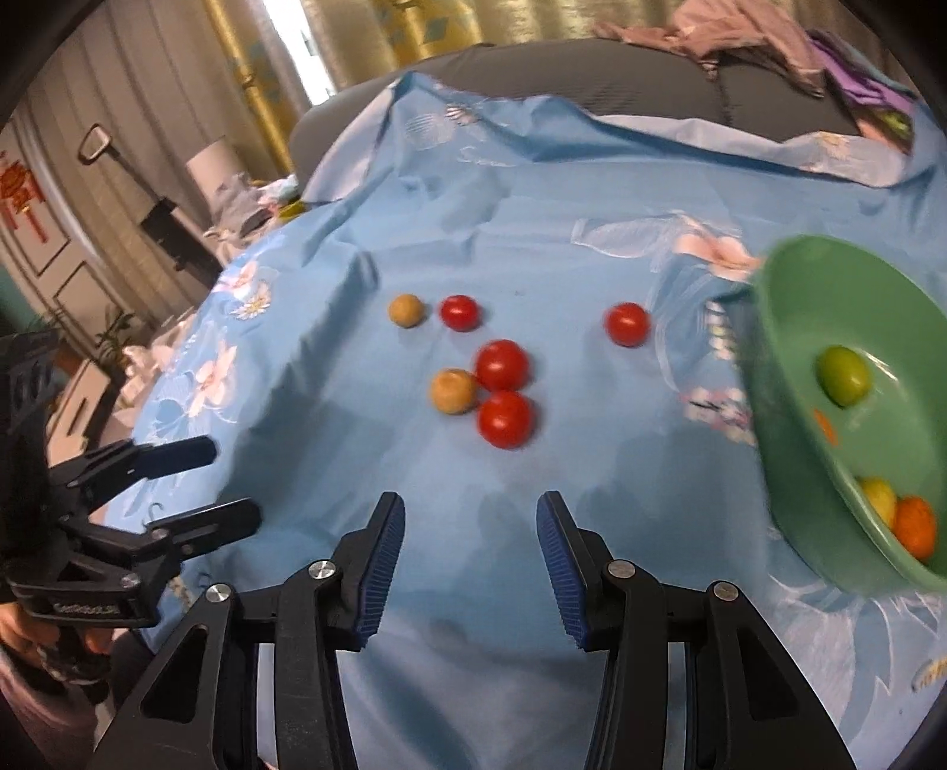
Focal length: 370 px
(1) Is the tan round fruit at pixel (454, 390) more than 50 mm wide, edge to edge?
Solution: no
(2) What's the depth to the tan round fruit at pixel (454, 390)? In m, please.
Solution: 0.194 m
